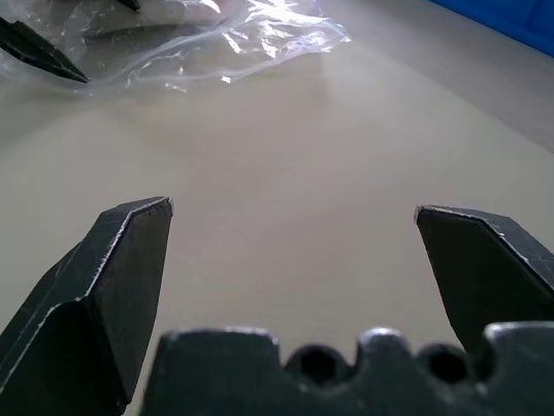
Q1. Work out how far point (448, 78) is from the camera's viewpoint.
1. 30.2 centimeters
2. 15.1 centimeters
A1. 1

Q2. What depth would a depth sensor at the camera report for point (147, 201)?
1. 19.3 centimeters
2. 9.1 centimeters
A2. 2

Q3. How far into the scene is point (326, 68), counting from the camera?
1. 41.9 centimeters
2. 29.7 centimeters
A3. 2

